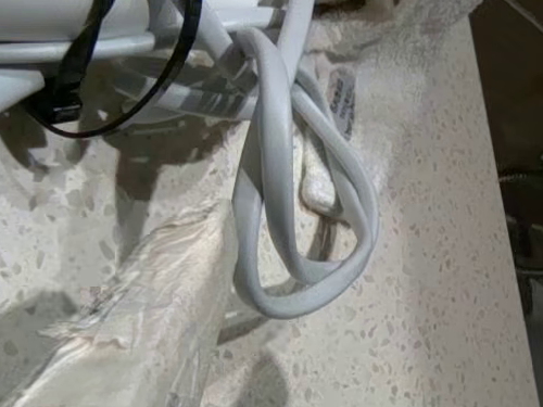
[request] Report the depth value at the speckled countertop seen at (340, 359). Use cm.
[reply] Approx. 24.5 centimetres.
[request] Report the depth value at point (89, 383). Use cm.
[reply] Approx. 8.7 centimetres.
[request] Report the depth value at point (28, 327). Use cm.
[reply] Approx. 17.7 centimetres.
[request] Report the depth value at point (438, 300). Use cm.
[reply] Approx. 30.0 centimetres.
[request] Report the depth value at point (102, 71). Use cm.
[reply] Approx. 18.0 centimetres.
